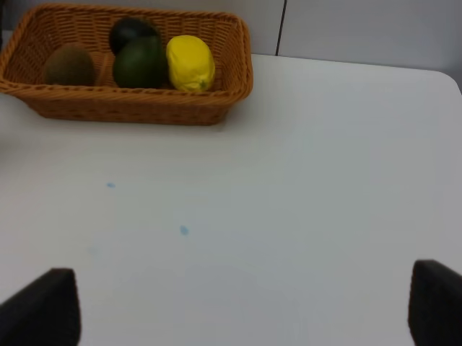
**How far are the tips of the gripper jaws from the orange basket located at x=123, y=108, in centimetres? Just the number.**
43.8

